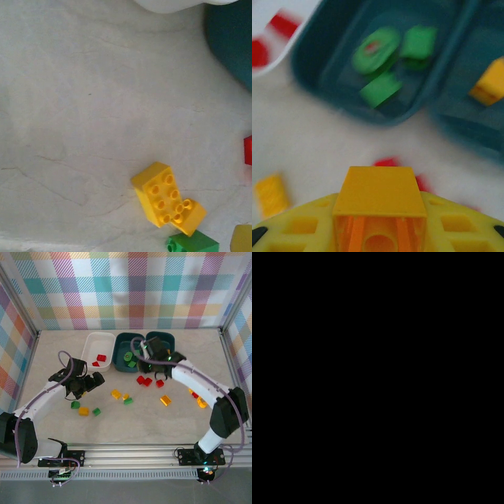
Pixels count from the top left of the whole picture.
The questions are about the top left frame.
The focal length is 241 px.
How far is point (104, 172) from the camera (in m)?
0.200
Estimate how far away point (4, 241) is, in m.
0.172
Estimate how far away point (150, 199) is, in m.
0.201
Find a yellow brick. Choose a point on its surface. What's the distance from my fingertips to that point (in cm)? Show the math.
Where the fingertips would meet: at (110, 238), depth: about 9.3 cm
Yellow brick: at (167, 199), depth: about 20.9 cm
Forward = object depth - fingertip depth = 20.9 - 9.3 = 11.6 cm
Right of the fingertips: about 5.1 cm
Down from the fingertips: about 1.0 cm
Distance = sqrt(forward^2 + right^2 + down^2) = sqrt(11.6^2 + 5.1^2 + 1.0^2) = 12.7 cm
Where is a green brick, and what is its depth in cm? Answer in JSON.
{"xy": [192, 247], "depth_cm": 22.6}
